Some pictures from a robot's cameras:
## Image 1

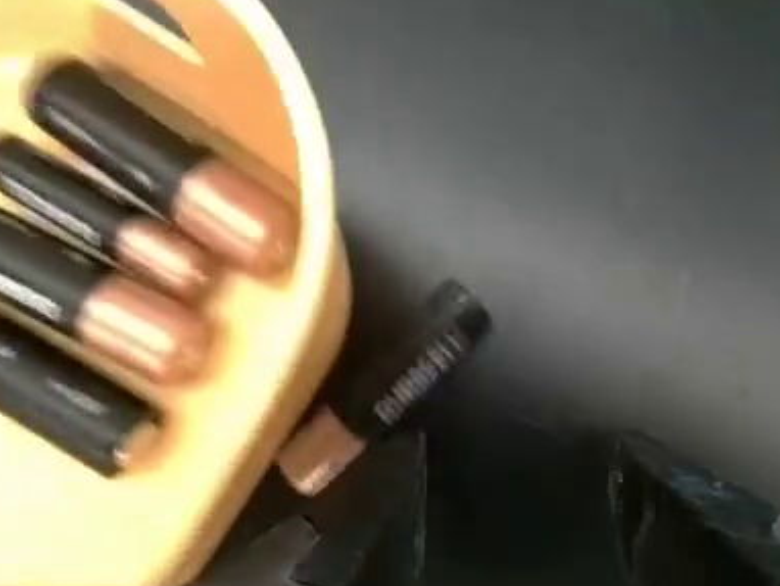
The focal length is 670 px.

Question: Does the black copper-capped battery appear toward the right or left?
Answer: left

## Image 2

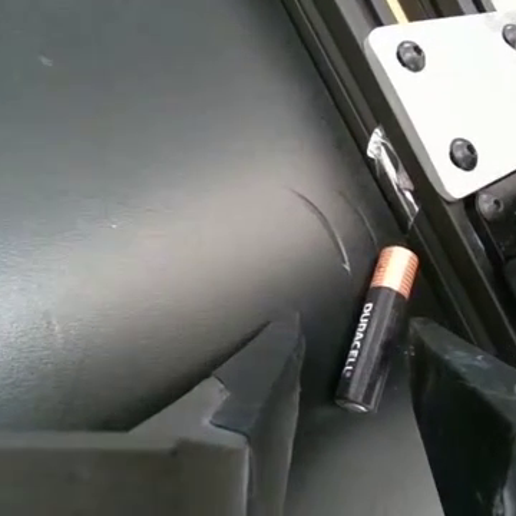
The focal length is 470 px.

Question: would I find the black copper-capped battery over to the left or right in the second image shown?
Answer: right

